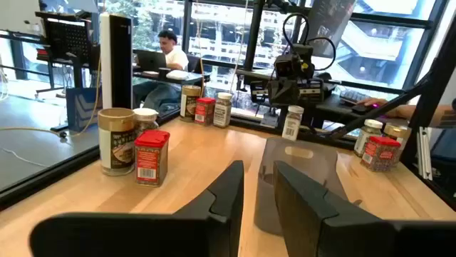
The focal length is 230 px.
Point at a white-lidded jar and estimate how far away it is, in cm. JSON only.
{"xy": [293, 118], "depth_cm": 66.3}
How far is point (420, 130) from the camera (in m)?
0.629
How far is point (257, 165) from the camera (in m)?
0.528
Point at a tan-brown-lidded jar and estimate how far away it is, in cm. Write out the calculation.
Pixel: (116, 118)
Edge pixels: (116, 108), (116, 175)
Size in the image = 175 - 108 = 67 px
Real size ≈ 12.0 cm
Depth = focal length × real size / size in the image = 230 × 12.0 / 67 = 41.2 cm
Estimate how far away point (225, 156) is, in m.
0.550
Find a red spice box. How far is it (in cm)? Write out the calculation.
Pixel: (151, 143)
Edge pixels: (148, 184), (153, 130)
Size in the image = √((153 - 148)² + (184 - 130)²) = 54 px
Real size ≈ 9.6 cm
Depth = focal length × real size / size in the image = 230 × 9.6 / 54 = 40.9 cm
